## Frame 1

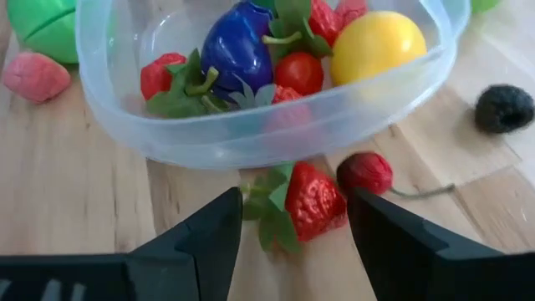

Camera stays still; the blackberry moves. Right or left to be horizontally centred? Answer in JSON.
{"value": "left"}
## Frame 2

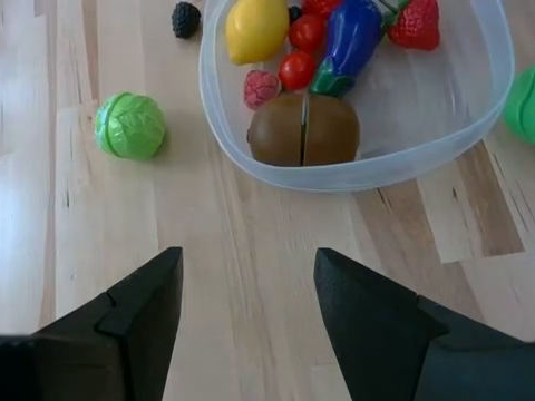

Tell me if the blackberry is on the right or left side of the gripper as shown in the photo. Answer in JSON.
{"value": "left"}
